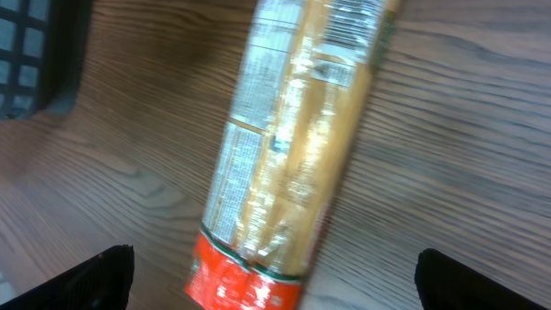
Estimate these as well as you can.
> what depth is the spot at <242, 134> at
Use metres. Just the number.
0.189
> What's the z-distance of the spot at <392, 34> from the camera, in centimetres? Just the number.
17.3
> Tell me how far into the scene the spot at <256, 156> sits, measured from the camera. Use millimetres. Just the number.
183
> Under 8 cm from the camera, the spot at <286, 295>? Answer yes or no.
No
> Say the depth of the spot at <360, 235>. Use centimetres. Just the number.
18.2
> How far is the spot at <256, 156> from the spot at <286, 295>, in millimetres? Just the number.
88
